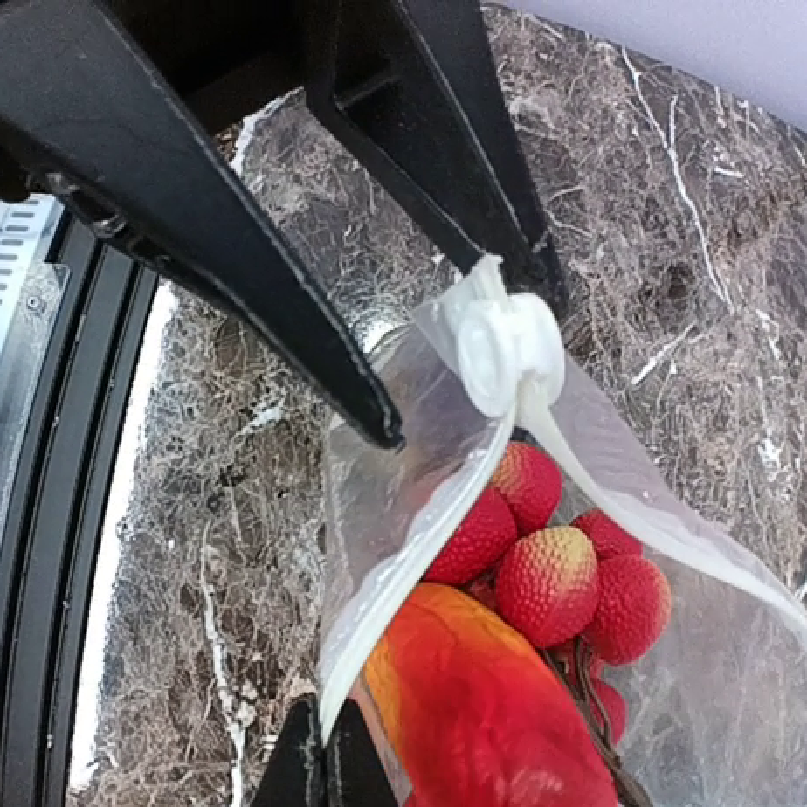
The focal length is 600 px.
Which side of centre, right or left, is the only one the part of the bag at (744, 743) is absent from?

left

Where would you grab the bag at (744, 743), its left or right side, to pull it out toward the nearest side edge of the image?

right

